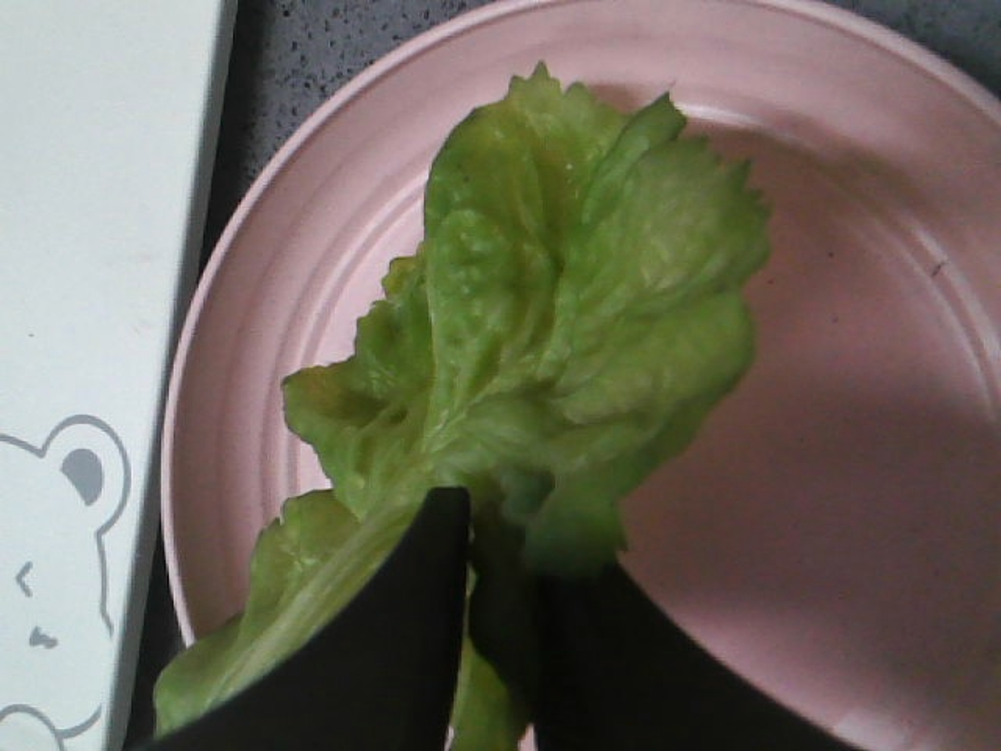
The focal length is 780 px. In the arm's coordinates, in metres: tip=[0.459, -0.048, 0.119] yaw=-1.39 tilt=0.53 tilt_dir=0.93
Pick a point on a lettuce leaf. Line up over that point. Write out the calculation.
Lettuce leaf: pixel (557, 340)
Where the gripper would land: (500, 547)
Gap right in the image ≈ 0.007 m
Gap up in the image ≈ 0.032 m
Image right, in the arm's axes = (cos(yaw), sin(yaw)) = (cos(-1.39), sin(-1.39)) = (0.180, -0.984)
Image up, in the arm's axes = (-sin(yaw), cos(yaw)) = (0.984, 0.180)
Move = gap right × image right + gap up × image up = 0.007 × (0.180, -0.984) + 0.032 × (0.984, 0.180) = (0.033, -0.001) m
New position = tip + move = (0.459, -0.048) + (0.033, -0.001) = (0.492, -0.049) m
Length of the move = √(0.033² + (-0.001)²) = 0.033 m
Lined up before moving (within 0.02 m)? 0.033 ≥ 0.02, so no
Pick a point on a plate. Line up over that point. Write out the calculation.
Plate: pixel (818, 540)
Where the gripper would land: (500, 547)
Gap right in the image ≈ 0.048 m
Gap up in the image ≈ -0.006 m
Image right, in the arm's axes = (cos(yaw), sin(yaw)) = (cos(-1.39), sin(-1.39)) = (0.180, -0.984)
Image up, in the arm's axes = (-sin(yaw), cos(yaw)) = (0.984, 0.180)
Move = gap right × image right + gap up × image up = 0.048 × (0.180, -0.984) + (-0.006) × (0.984, 0.180) = (0.003, -0.048) m
New position = tip + move = (0.459, -0.048) + (0.003, -0.048) = (0.462, -0.096) m
Length of the move = √(0.003² + (-0.048)²) = 0.048 m
Lined up before moving (within 0.02 m)? 0.048 ≥ 0.02, so no
